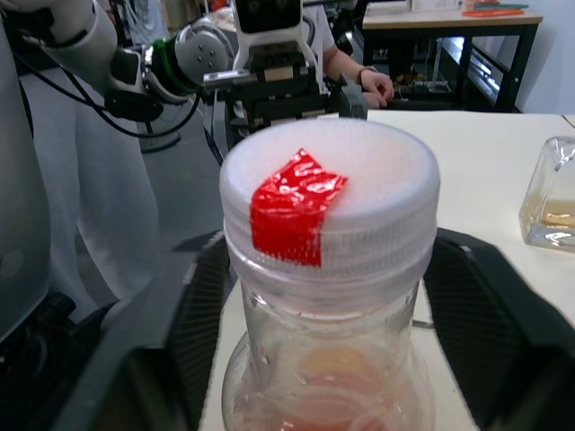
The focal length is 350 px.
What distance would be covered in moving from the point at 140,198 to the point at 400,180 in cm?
86.4

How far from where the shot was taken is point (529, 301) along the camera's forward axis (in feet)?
0.204

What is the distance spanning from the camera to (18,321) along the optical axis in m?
0.290

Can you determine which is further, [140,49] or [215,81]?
[140,49]

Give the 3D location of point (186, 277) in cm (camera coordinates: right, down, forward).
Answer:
(-2.0, 1.3, 7.0)

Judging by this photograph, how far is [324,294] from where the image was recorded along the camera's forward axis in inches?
2.61

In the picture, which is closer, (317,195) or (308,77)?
(317,195)

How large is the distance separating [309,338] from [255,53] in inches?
7.65

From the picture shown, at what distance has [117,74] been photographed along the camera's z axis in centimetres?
36.1

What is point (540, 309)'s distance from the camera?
6.1 centimetres

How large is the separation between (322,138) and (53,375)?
370mm

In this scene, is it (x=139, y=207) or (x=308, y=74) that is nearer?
(x=308, y=74)

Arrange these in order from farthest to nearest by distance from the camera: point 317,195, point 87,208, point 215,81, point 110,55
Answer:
point 87,208, point 110,55, point 215,81, point 317,195

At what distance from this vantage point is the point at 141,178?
2.696 feet

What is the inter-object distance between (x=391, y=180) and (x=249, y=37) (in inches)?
7.49

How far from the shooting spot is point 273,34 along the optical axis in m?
0.218

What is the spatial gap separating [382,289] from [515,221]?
347 millimetres

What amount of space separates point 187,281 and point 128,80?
365mm

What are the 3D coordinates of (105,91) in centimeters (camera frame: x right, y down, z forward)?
(-19.4, -12.9, 37.1)

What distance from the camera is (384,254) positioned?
0.063 meters

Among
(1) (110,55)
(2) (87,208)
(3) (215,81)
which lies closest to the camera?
(3) (215,81)

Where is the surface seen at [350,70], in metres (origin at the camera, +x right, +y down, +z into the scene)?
(0.172, -0.391, 0.968)

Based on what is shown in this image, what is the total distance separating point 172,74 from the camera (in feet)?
1.192
